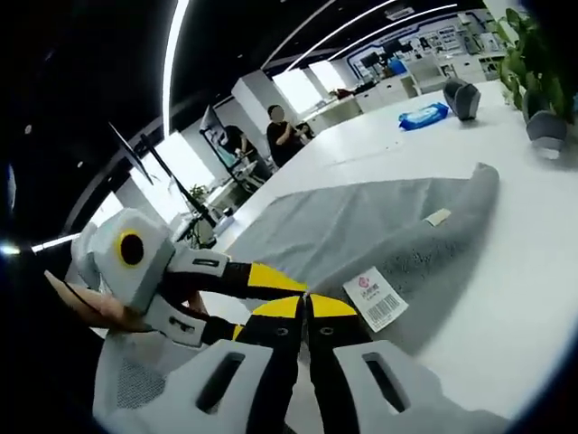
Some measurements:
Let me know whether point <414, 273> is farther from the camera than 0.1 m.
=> Yes.
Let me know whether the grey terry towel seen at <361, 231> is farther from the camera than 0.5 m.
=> No.
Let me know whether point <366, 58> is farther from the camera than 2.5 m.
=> Yes.
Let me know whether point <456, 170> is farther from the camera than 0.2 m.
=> Yes.
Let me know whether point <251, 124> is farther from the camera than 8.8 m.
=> No.
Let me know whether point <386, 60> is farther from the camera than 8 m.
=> No.
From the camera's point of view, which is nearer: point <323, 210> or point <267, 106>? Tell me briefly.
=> Point <323, 210> is nearer.
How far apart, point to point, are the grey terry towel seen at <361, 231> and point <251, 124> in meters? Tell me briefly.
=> Somewhere around 5.3 m.
